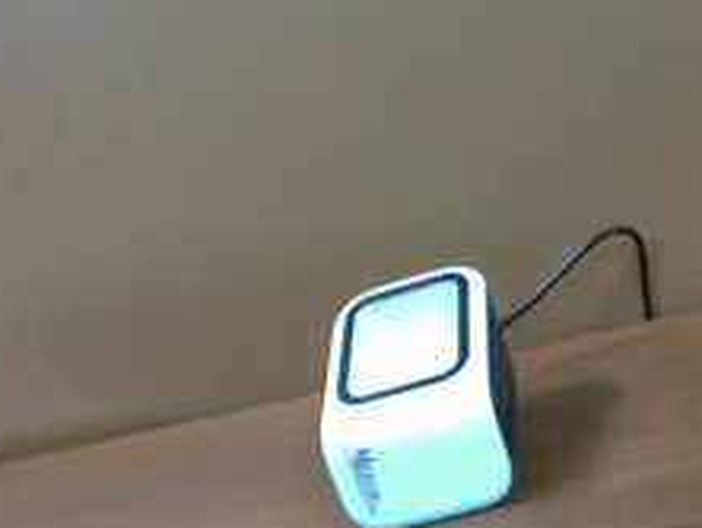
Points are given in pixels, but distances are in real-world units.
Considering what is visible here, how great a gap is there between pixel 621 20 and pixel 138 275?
37.2cm

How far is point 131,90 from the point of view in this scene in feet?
2.253

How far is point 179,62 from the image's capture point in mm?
666

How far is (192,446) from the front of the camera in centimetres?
73.0

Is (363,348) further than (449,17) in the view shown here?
No

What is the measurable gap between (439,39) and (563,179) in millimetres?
107

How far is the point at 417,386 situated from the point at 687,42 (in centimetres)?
24.0

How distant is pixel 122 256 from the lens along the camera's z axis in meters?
0.745

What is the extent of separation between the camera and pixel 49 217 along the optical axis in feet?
2.469

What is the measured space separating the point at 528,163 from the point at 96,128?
281 millimetres

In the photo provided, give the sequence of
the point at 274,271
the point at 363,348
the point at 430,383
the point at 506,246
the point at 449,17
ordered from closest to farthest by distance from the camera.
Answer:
the point at 430,383, the point at 363,348, the point at 449,17, the point at 506,246, the point at 274,271

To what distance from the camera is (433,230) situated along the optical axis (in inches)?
25.72

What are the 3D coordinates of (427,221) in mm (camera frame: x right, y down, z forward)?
(50, -26, 651)

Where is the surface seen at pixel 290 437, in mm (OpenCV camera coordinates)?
(-36, 112, 679)

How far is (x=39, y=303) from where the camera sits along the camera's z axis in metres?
0.788

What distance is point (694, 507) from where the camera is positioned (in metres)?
0.426

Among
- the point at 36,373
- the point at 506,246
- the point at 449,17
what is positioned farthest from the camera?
the point at 36,373

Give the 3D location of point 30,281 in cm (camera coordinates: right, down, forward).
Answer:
(-21.9, 1.5, 78.2)

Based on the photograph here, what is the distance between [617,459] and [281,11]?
0.325 metres

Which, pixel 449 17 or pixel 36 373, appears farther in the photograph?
pixel 36 373

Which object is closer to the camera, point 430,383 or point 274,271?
point 430,383

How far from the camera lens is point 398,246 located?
66.6 centimetres

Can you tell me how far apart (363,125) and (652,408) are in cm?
24.7
